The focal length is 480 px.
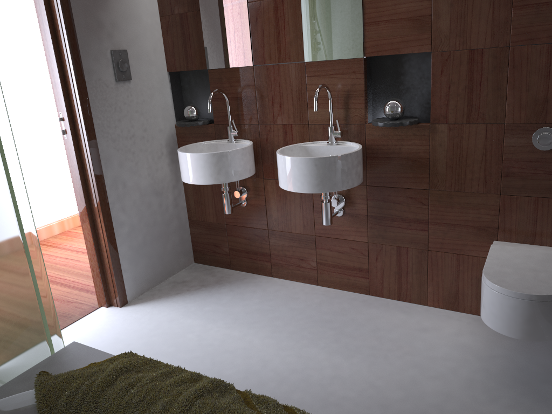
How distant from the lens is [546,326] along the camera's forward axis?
1719 millimetres

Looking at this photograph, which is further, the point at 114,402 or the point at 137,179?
the point at 137,179

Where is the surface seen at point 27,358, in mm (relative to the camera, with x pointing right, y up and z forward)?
(-770, -469, 1479)

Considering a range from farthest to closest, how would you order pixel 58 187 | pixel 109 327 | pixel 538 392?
pixel 58 187
pixel 109 327
pixel 538 392

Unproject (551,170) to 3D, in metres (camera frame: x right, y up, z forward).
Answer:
(1.17, 0.15, 2.02)

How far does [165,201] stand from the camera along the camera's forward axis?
300 centimetres

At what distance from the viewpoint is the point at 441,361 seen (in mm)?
2059

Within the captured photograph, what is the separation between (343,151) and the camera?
240cm

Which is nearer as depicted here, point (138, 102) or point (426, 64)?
point (426, 64)

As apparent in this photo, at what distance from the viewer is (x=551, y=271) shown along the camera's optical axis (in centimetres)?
184

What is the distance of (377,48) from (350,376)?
1487mm

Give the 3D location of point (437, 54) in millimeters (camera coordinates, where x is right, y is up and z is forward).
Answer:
(716, 675, 2119)

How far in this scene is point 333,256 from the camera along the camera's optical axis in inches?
107

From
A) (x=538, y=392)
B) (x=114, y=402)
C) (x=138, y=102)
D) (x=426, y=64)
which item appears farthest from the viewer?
(x=138, y=102)

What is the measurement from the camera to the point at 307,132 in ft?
8.40

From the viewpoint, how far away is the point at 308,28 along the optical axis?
238 cm

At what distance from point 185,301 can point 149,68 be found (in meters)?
1.37

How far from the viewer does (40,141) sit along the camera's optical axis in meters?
3.94

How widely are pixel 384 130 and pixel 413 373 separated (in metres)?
1.13

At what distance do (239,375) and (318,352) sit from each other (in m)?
0.38

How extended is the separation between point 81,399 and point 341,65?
1834 millimetres

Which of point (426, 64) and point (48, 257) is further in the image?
point (48, 257)

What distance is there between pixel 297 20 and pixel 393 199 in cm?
102
